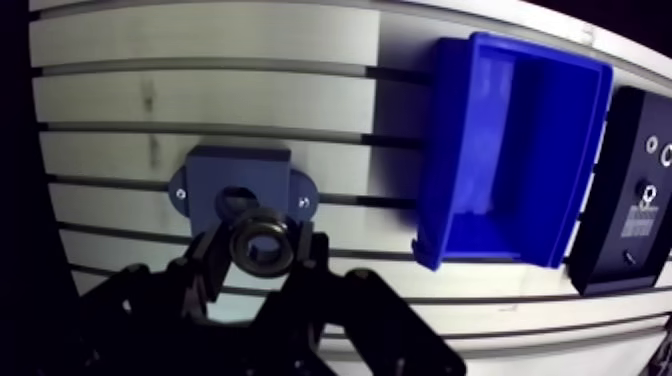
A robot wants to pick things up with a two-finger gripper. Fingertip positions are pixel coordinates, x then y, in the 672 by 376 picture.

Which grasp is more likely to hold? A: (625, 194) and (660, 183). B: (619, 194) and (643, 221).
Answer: A

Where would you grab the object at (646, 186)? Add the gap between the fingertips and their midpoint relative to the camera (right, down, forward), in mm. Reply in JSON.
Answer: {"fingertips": [[634, 208], [652, 172]], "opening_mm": 42, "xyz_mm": [312, -8, 290]}

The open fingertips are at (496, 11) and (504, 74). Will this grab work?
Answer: Yes

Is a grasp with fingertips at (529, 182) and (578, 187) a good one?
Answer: Yes

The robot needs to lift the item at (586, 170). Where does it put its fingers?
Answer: [[516, 17], [519, 74]]

